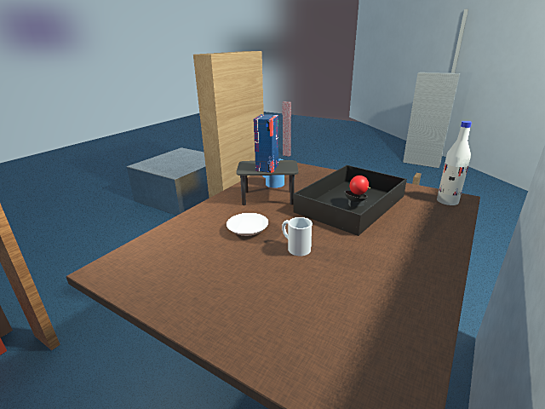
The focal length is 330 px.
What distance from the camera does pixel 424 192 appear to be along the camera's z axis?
4.416ft

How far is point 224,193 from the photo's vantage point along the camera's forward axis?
1365mm

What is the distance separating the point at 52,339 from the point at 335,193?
144.1 cm

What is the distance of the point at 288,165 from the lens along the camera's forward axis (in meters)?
1.268

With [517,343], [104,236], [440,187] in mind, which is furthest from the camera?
[104,236]

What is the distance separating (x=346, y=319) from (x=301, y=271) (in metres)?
0.195

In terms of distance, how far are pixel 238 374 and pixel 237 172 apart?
73.4 centimetres

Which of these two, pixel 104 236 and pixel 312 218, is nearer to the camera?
pixel 312 218

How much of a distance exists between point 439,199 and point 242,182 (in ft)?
2.459

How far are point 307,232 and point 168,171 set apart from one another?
201.4 centimetres

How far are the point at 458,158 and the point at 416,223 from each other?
28.3 cm

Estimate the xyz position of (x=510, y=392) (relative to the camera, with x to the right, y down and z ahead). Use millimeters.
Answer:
(555, 438, 774)

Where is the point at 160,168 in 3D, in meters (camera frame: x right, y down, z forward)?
(-0.931, -0.301, 2.757)

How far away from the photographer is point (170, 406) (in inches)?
50.73

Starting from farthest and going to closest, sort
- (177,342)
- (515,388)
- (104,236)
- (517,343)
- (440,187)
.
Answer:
1. (104,236)
2. (440,187)
3. (517,343)
4. (515,388)
5. (177,342)

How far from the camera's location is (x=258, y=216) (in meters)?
1.137

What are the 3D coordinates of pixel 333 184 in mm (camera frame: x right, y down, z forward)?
(253, -83, 1377)

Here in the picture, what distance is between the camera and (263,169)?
120.6 centimetres

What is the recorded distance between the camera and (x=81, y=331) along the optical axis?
5.369 feet

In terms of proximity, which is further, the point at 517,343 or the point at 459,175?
the point at 459,175

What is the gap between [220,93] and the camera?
206.4 cm

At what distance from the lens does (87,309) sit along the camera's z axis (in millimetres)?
1767

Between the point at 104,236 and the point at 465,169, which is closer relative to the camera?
the point at 465,169
